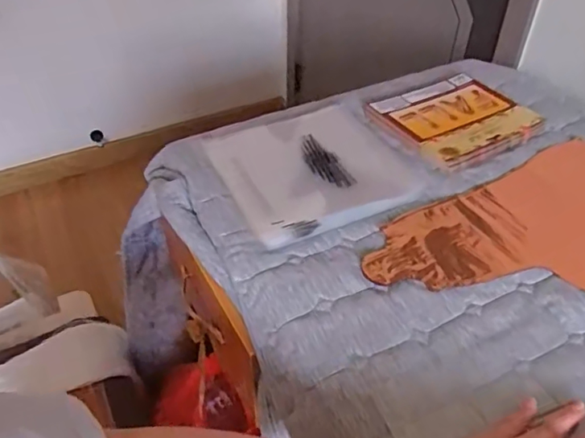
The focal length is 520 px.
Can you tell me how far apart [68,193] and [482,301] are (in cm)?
134.8

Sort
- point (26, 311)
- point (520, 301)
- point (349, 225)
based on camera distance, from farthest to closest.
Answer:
1. point (26, 311)
2. point (349, 225)
3. point (520, 301)

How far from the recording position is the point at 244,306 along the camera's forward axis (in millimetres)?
524

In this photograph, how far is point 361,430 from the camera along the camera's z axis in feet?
1.393

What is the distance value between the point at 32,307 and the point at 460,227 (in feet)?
3.251

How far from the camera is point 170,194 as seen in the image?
618mm

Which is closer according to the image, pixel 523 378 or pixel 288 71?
pixel 523 378

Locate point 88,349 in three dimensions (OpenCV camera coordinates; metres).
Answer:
(-0.315, 0.201, 0.811)

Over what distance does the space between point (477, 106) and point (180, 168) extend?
43.0 centimetres

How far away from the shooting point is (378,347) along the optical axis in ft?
1.535

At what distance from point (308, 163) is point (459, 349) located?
28.3 cm

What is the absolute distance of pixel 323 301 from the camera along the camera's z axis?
50.4 cm

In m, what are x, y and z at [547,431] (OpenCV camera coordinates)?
(0.193, 0.160, 0.395)

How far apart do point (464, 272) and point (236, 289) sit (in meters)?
0.234

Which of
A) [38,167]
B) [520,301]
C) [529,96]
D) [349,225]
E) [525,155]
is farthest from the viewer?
[38,167]

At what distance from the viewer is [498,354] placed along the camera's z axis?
46.5 centimetres

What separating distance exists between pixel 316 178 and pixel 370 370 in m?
0.252

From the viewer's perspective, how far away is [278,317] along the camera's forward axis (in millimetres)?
495

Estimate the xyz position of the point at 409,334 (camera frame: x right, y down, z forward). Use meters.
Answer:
(0.107, 0.106, 0.478)

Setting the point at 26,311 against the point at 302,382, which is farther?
the point at 26,311

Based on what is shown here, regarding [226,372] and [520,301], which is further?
[226,372]

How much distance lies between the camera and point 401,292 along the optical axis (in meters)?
0.509

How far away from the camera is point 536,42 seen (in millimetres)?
1024
